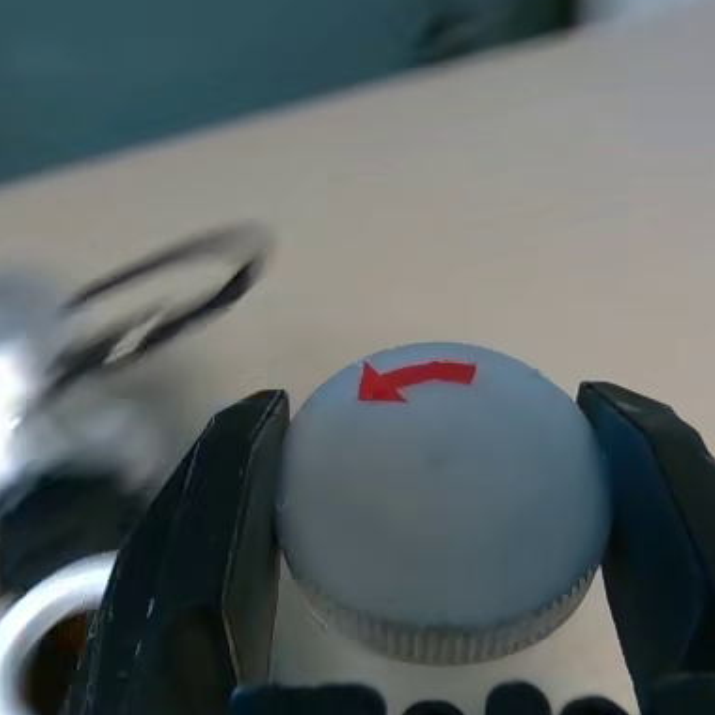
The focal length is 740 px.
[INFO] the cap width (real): 0.047 meters
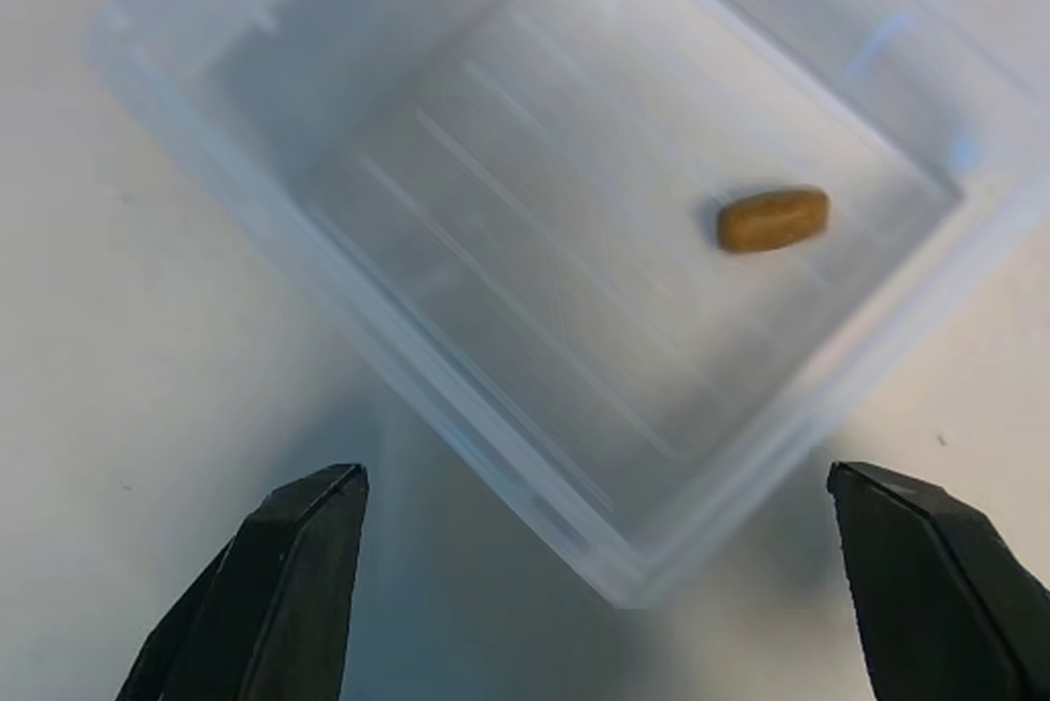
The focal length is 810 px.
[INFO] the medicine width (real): 0.011 meters
